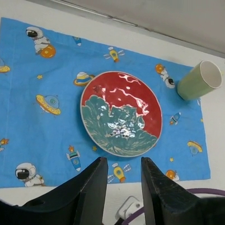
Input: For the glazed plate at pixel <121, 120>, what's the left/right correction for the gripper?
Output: 0.017 metres left
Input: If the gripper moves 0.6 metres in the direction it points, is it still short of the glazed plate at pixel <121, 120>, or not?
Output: no
